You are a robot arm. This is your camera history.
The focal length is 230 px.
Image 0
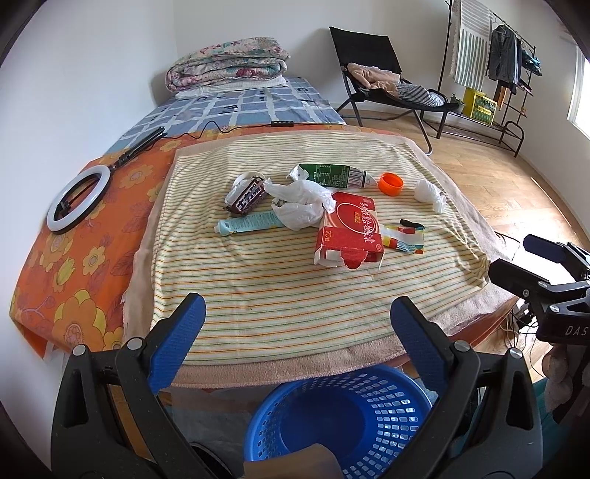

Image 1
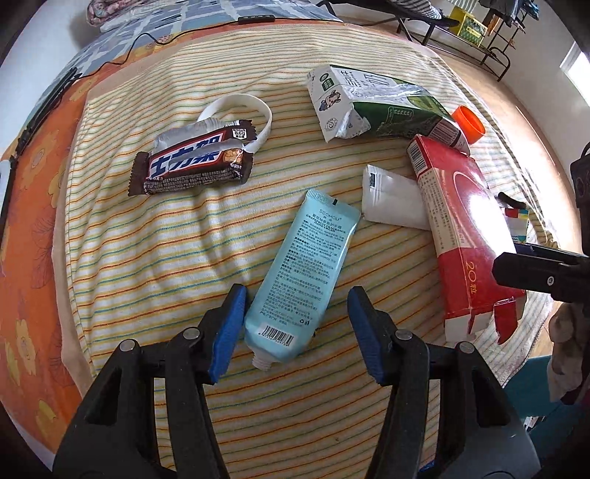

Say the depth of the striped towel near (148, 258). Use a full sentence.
Looking through the camera, the striped towel near (148, 258) is about 11.6 centimetres away.
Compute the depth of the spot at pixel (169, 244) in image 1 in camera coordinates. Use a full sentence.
The spot at pixel (169, 244) in image 1 sits 11.9 centimetres from the camera.
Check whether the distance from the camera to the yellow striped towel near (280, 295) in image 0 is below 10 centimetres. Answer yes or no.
no
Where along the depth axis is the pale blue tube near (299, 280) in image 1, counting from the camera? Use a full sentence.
Relative to the camera, the pale blue tube near (299, 280) in image 1 sits at a depth of 11.6 centimetres.
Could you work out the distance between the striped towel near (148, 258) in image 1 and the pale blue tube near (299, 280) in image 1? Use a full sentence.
The 3D distance between the striped towel near (148, 258) in image 1 and the pale blue tube near (299, 280) in image 1 comes to 9.2 centimetres.
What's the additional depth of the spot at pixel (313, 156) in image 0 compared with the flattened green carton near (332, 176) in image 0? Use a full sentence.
The depth of the spot at pixel (313, 156) in image 0 exceeds that of the flattened green carton near (332, 176) in image 0 by 12.2 centimetres.
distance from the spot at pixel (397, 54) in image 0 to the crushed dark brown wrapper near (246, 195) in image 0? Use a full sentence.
A straight line from the spot at pixel (397, 54) in image 0 to the crushed dark brown wrapper near (246, 195) in image 0 would be 189.8 centimetres long.
